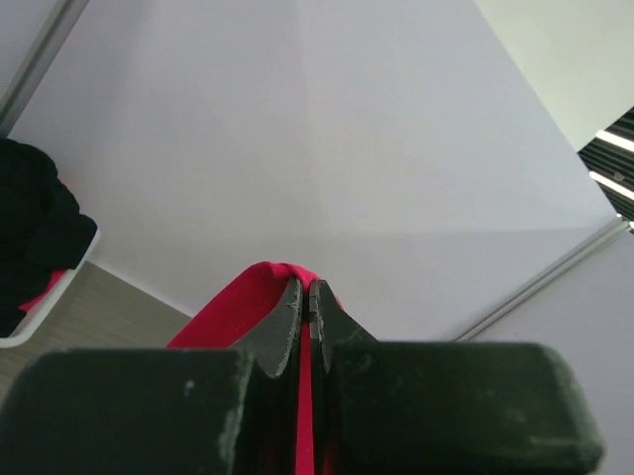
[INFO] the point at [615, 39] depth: 33.1 in
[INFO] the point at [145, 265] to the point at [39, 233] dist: 10.8 in
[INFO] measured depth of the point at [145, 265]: 36.0 in
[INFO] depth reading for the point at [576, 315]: 38.8 in
